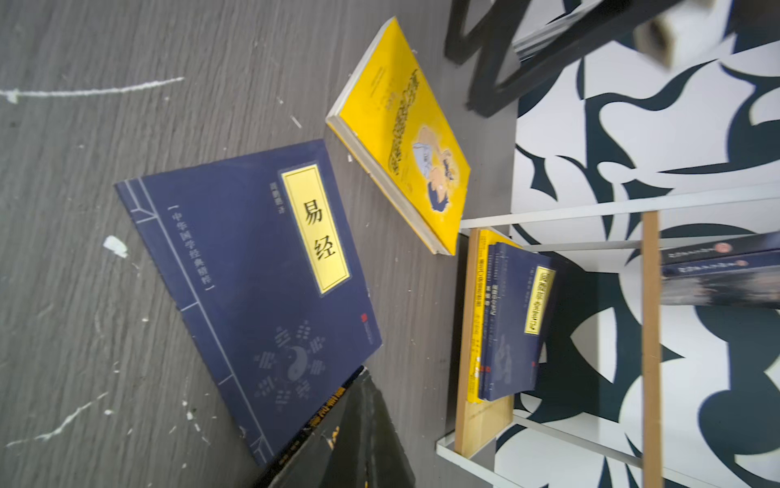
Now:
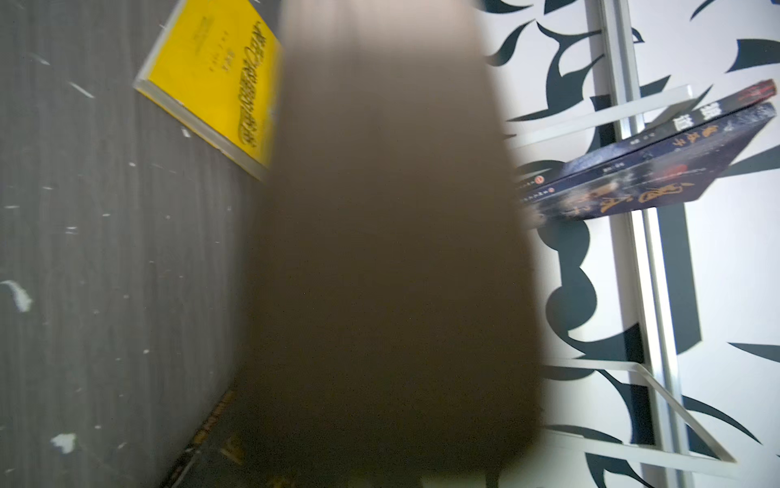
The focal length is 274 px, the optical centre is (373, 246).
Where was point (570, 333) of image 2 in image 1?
[739, 460]
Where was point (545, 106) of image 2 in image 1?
[724, 160]
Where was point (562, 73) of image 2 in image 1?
[754, 122]
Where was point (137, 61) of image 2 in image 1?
[330, 101]
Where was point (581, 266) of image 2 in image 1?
[767, 372]
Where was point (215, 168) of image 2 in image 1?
[363, 189]
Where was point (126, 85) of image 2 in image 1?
[321, 119]
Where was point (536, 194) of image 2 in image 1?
[715, 265]
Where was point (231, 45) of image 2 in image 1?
[394, 89]
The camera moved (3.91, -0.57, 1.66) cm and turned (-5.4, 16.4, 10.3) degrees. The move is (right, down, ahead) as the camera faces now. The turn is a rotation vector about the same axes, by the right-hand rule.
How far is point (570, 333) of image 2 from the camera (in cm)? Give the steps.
In image 1: (739, 460)
Lens distortion: small, but non-square pixels can throw off triangulation
Estimated depth: about 50.4 cm
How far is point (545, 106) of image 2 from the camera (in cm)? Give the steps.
In image 1: (724, 160)
Lens distortion: small, but non-square pixels can throw off triangulation
Estimated depth: about 52.5 cm
